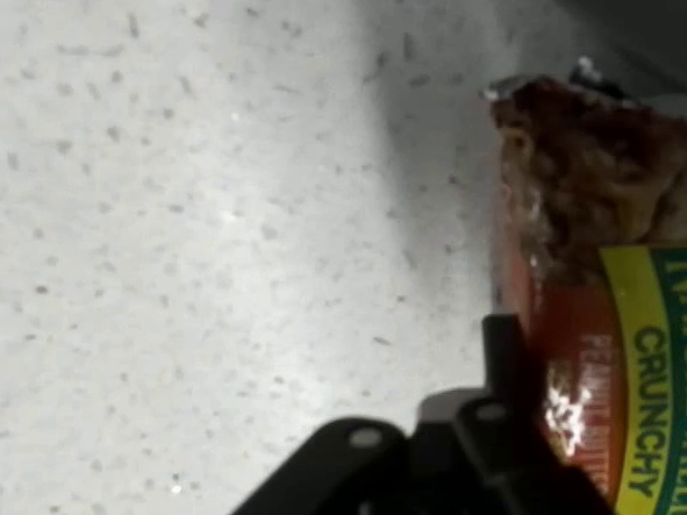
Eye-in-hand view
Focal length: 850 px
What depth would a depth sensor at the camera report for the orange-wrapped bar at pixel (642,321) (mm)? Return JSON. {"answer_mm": 134}
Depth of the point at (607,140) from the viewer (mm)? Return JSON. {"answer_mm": 129}
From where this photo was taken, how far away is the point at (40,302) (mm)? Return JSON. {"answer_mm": 184}
